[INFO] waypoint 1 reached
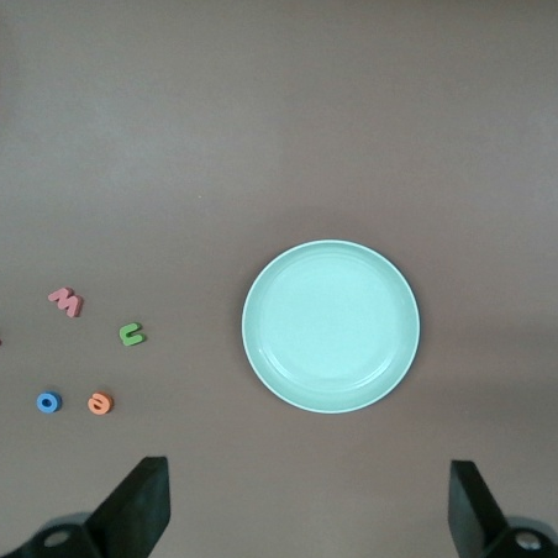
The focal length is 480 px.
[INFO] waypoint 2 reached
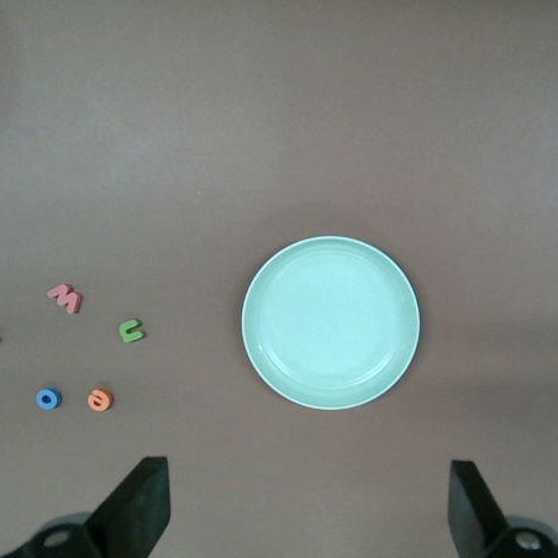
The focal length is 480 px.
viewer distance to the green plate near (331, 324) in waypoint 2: 55.6 centimeters
